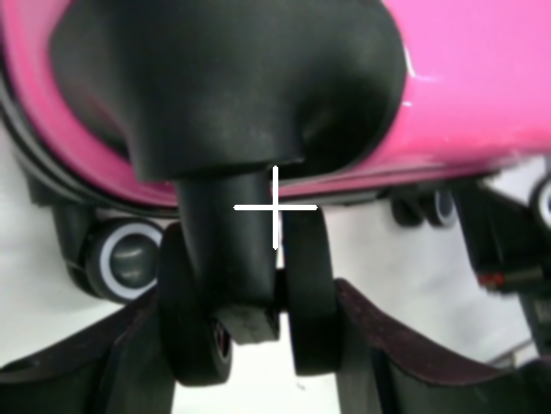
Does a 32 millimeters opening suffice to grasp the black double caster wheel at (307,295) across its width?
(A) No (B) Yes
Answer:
B
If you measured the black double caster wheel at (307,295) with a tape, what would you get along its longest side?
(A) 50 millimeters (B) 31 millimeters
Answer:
A
